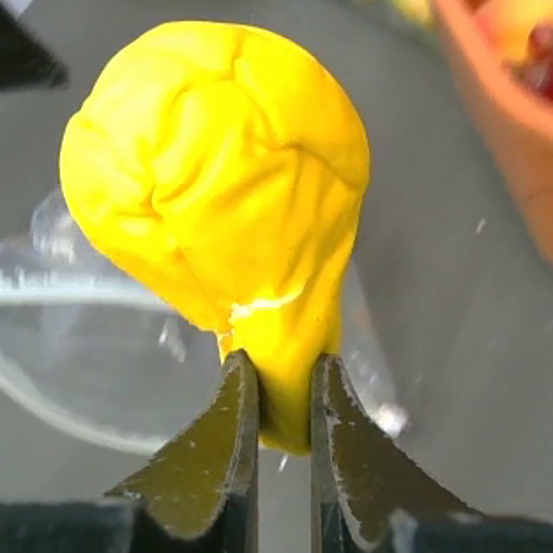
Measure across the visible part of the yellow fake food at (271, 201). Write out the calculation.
Actual size: about 5.2 cm
Edge pixels: (161, 296), (363, 122)
Size in pixels = sqrt((363 - 161)^2 + (296 - 122)^2) = 267 px
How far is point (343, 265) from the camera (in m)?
0.137
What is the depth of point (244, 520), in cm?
6.7
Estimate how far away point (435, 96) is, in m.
0.495
